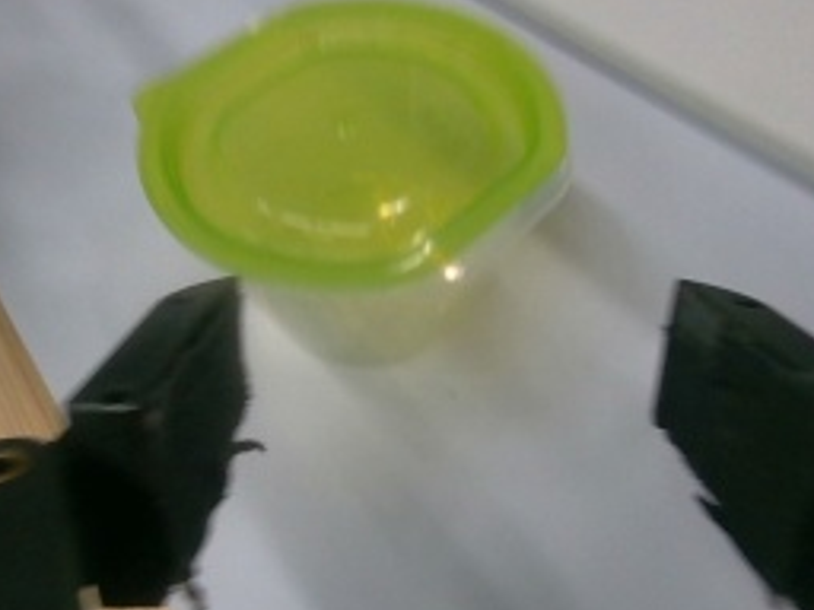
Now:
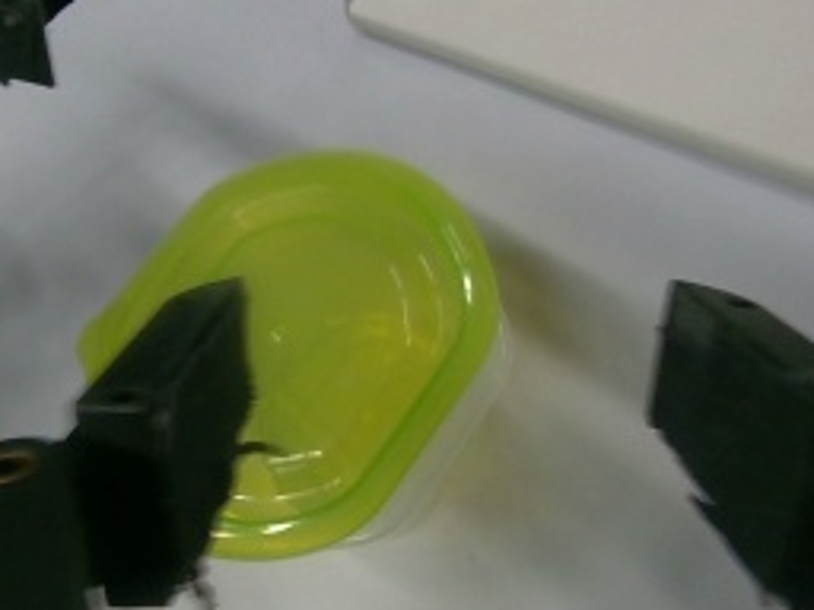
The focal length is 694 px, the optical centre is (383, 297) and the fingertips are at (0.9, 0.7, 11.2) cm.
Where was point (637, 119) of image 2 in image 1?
[661, 82]
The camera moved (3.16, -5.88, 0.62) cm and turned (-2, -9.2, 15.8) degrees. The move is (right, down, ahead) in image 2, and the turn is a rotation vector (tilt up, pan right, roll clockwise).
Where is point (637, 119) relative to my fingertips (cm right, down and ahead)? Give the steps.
Same point in image 1: (661, 82)
Lens distortion: small
Corrected for the turn = (661, 82) rotated by (2, 9.2, -15.8) degrees = (722, -52)
Parallax in y = -52 - 119 = -171 px
Pixels from centre = -52 - 297 = -349 px
Depth = (focal length * move down - pixels from centre * move ahead) / parallax = (694 * (-5.88) - (-349) * 0.62) / (-171) = (-4080.72 - (-216.38)) / (-171) = -3864.34 / (-171) = 22.6 cm
Right of the camera = (x - centre x) * depth / focal length = (637 - 383) * 22.6 / 694 = 8.3 cm
Down from the camera = (y - centre y) * depth / focal length = (119 - 297) * 22.6 / 694 = -5.8 cm
From the fingertips = (right, down, depth) - fingertips = (8.3, -5.8, 22.6) - (0.9, 0.7, 11.2) = (7.4, -6.5, 11.4) cm
If I closed now, would that point be between the fingertips? no
